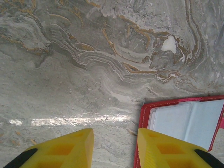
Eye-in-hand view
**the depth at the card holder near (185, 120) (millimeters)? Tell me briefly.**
It's 189 mm away.

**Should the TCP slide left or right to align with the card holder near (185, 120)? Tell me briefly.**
From what I can see, right.

